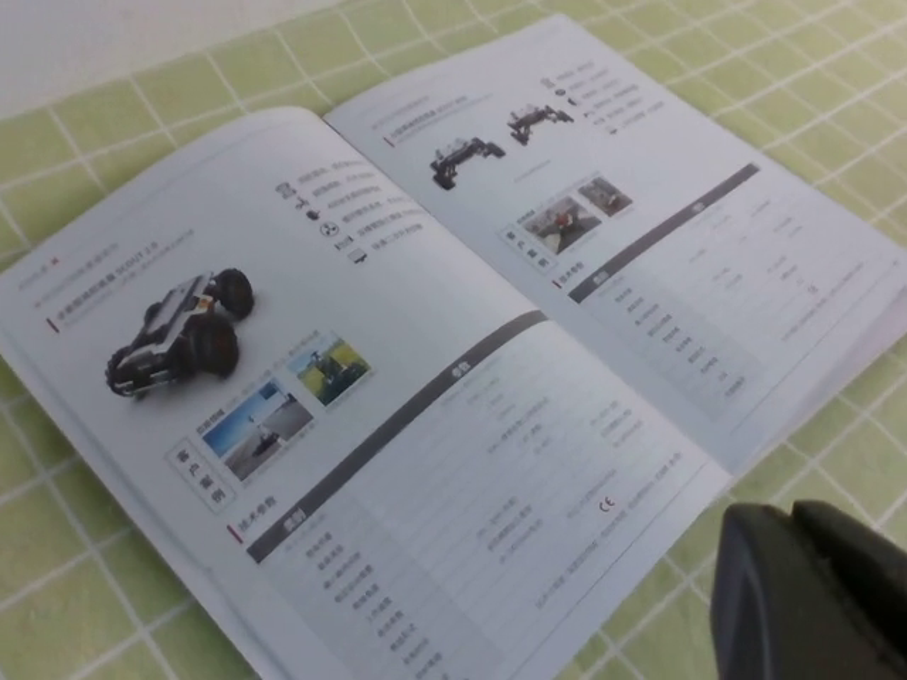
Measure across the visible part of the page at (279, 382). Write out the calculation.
Physical span ≈ 32.0 cm
Edge pixels: (89, 212), (576, 648)
Span in the image = √((576 − 89)² + (648 − 212)²) = 654 px
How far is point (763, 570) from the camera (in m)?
0.091
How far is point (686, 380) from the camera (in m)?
0.444
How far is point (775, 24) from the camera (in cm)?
70.4
